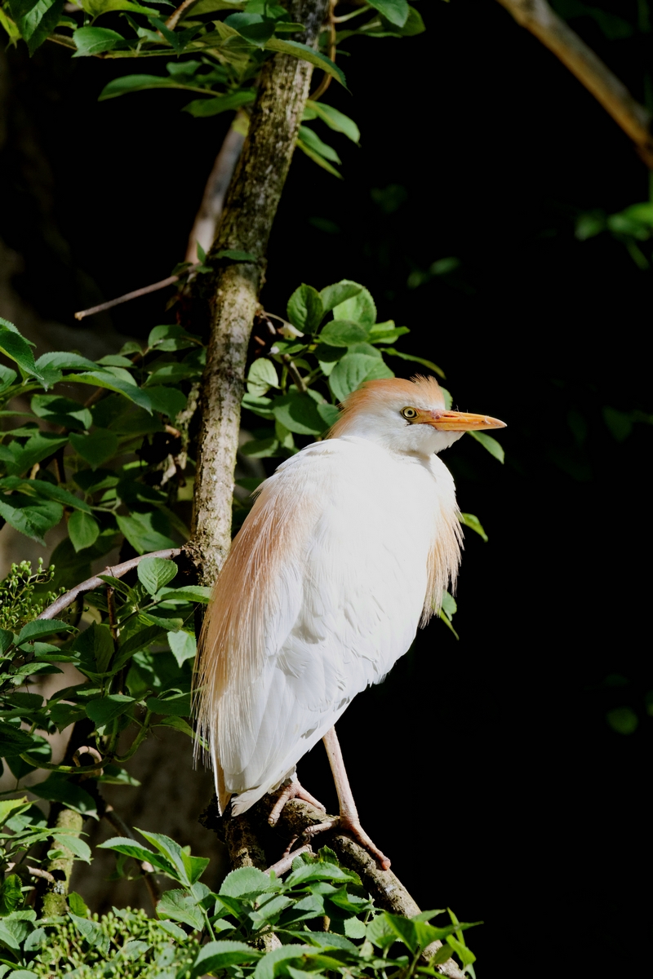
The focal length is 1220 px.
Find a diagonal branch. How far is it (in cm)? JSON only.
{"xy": [99, 582], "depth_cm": 80.0}
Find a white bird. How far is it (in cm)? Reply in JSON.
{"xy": [327, 588], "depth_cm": 85.2}
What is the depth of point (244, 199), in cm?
106.1
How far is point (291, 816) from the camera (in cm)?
80.3
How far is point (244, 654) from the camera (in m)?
0.839
